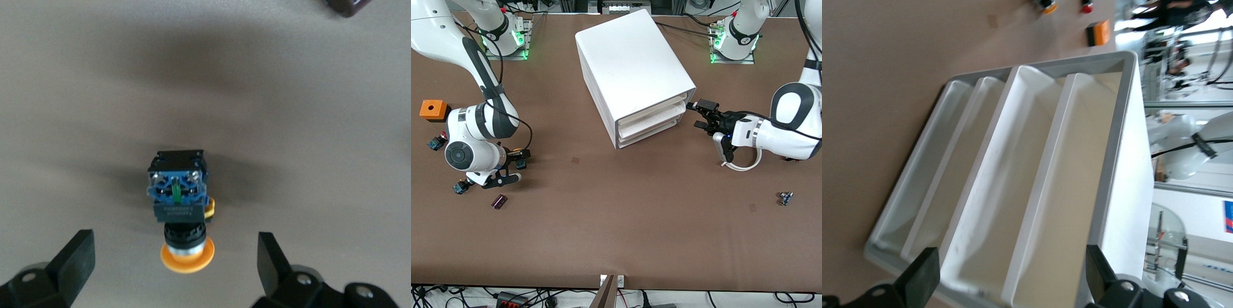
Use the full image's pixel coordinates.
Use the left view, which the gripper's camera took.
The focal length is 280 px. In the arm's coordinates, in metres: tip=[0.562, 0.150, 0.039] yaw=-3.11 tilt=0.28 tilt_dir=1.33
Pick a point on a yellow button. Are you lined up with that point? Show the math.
Yellow button: at (179, 211)
Going straight down, the gripper lands at: (181, 221)
Error right in the image ≈ -0.001 m
Error up in the image ≈ 0.008 m
Image right, in the arm's axes = (cos(yaw), sin(yaw)) = (cos(-3.11), sin(-3.11)) = (-1.000, -0.032)
Image up, in the arm's axes = (-sin(yaw), cos(yaw)) = (0.032, -1.000)
Move = error right × image right + error up × image up = -0.001 × (-1.000, -0.032) + 0.008 × (0.032, -1.000) = (0.001, -0.008) m
Goal = tip + move = (0.562, 0.150) + (0.001, -0.008) = (0.563, 0.142) m
Length of the move = √(0.001² + (-0.008)²) = 0.008 m
Lined up (within 0.02 m)? 0.008 < 0.02, so yes
